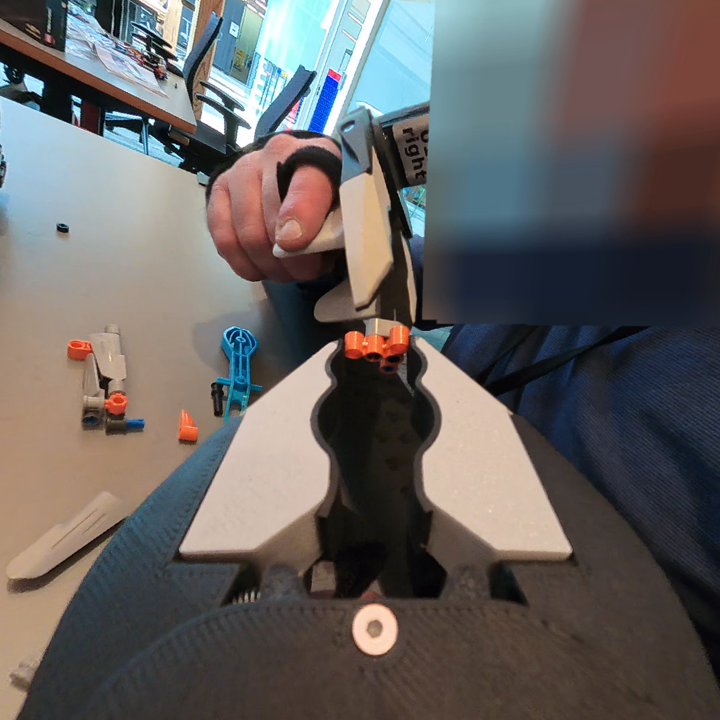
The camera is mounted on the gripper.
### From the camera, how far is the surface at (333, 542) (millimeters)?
Its depth is about 181 millimeters.

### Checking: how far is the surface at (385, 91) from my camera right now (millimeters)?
Estimated at 4300 millimeters.

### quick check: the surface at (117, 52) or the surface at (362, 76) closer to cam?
Closer: the surface at (117, 52)

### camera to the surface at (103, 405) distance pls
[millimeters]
Roughly 180 millimeters from the viewpoint.

